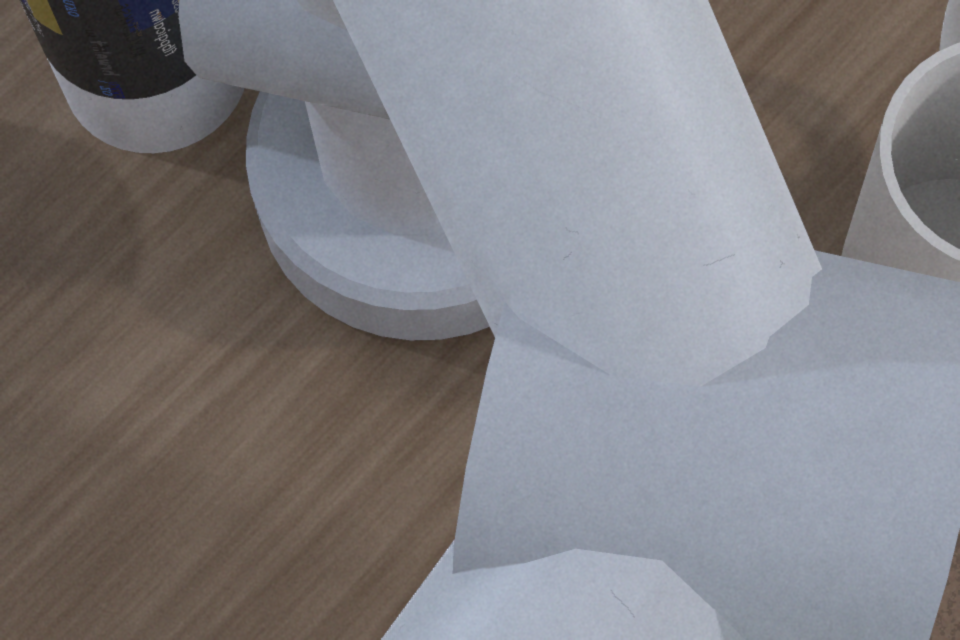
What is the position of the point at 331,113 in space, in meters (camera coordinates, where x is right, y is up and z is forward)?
(-0.039, 0.055, 0.616)

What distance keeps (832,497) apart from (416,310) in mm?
289

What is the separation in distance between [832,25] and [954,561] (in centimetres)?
17.8

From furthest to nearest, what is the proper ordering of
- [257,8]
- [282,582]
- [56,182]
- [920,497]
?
[56,182] → [282,582] → [257,8] → [920,497]

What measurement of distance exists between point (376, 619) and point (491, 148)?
308 millimetres

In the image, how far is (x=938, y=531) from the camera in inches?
15.81

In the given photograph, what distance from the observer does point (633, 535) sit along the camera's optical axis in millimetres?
412

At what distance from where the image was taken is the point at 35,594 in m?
0.685

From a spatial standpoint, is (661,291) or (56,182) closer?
(661,291)

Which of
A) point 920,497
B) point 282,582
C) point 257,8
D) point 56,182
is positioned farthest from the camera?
point 56,182

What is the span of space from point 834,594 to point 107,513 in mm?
333

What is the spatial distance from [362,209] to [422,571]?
0.354 feet

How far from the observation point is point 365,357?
27.83 inches

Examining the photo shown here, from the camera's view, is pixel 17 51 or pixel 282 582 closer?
pixel 282 582

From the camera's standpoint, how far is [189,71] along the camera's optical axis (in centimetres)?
69.1

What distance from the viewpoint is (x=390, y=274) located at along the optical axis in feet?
2.225

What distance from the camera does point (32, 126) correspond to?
73.7cm

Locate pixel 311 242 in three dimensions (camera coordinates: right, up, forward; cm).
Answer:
(-5.0, 2.3, 68.2)

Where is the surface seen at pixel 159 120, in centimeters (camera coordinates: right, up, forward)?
(-9.8, 6.1, 71.0)

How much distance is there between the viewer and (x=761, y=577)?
0.410 metres

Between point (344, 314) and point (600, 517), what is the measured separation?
29.6cm

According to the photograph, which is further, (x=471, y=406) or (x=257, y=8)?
(x=471, y=406)

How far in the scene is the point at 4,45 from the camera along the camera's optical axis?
747mm
